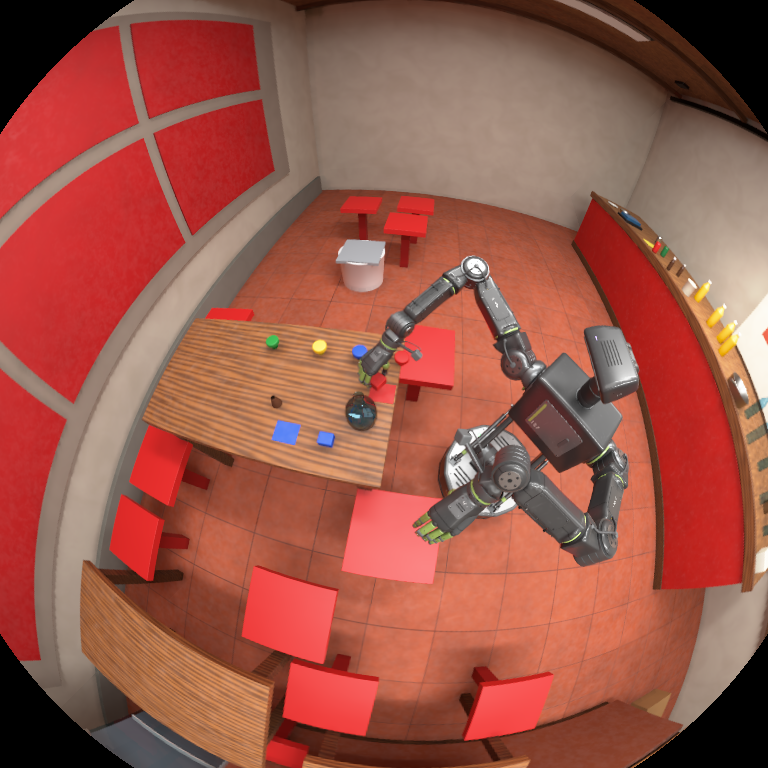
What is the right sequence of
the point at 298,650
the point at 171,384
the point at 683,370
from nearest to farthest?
the point at 298,650, the point at 171,384, the point at 683,370

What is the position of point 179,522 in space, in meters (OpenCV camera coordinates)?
(-1.382, 0.936, 1.340)

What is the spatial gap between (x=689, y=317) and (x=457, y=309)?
2113 mm

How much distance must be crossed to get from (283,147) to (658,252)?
4408 millimetres

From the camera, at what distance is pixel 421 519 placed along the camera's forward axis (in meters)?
0.51

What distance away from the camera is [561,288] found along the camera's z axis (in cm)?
252.7

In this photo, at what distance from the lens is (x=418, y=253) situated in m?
2.71

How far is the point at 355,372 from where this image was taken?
40.37 inches

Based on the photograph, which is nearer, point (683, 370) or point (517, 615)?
point (517, 615)

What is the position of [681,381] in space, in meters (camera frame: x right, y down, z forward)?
(2.388, -0.020, 1.285)

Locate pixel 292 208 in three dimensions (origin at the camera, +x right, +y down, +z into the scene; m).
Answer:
(-1.217, -2.335, 3.023)

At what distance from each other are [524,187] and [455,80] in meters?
1.97

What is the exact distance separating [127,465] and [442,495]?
6.958ft

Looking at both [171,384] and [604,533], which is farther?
[171,384]

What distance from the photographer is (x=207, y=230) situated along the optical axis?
1.73 m

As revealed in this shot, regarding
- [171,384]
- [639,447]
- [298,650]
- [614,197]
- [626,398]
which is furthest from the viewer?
[614,197]

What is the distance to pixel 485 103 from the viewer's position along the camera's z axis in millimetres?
2156

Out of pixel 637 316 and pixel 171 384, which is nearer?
pixel 171 384

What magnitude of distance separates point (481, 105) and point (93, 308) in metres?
4.67

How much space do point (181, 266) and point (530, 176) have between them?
4.62m

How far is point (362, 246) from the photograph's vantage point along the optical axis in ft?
7.26

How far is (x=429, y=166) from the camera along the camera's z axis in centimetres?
323.8

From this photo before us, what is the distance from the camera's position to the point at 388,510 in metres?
1.02
